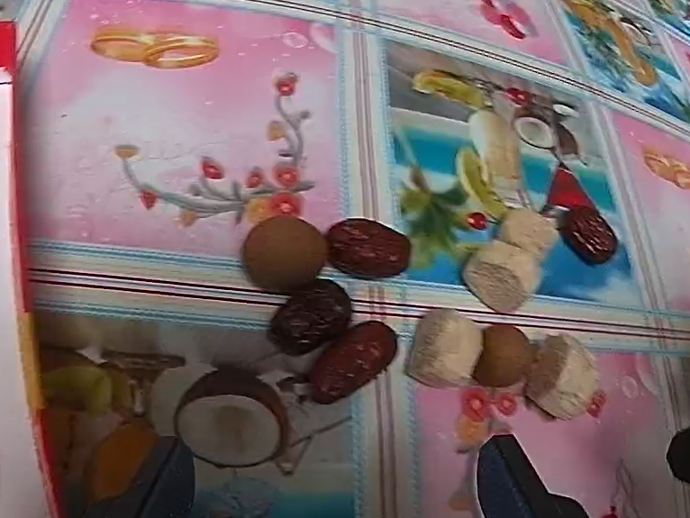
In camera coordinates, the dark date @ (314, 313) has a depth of 16.4 cm.
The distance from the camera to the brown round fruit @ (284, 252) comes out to 16.6 cm.
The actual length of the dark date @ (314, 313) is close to 2.6 cm.
